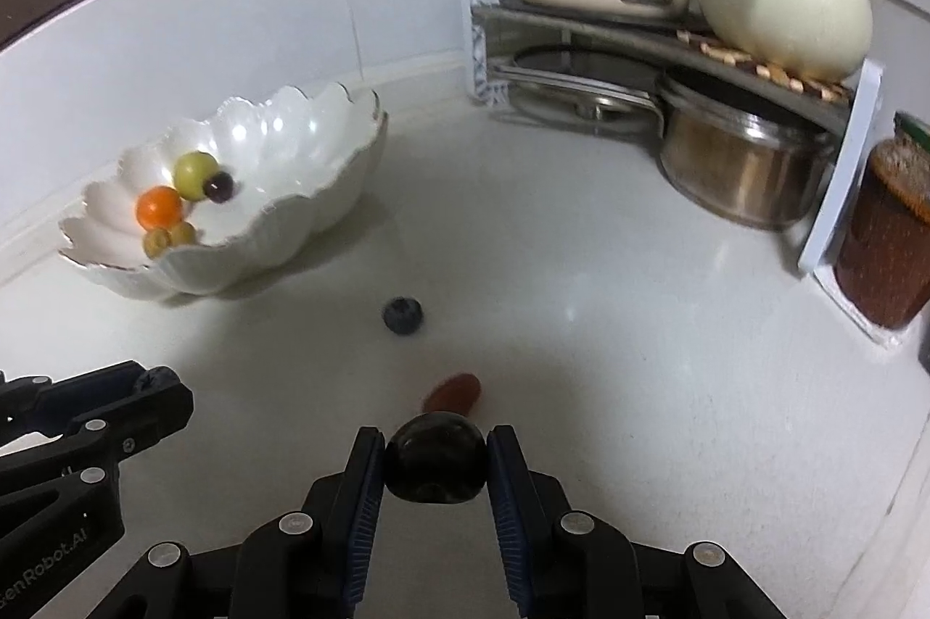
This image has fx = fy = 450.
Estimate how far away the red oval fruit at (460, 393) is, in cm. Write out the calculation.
True size ≈ 2.3 cm
Endpoints: (431, 391), (480, 395)
Size in pixels = √((480 − 431)² + (395 − 391)²) = 49 px
Distance = focal length × true size / size in pixels = 450 × 2.3 / 49 = 21.1 cm
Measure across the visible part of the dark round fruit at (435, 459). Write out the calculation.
True size ≈ 2.5 cm
Endpoints: (435, 412), (435, 503)
Size in pixels = 503 − 412 = 91 px
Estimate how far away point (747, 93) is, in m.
0.245
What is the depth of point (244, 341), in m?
0.255
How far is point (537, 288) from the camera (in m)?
0.266
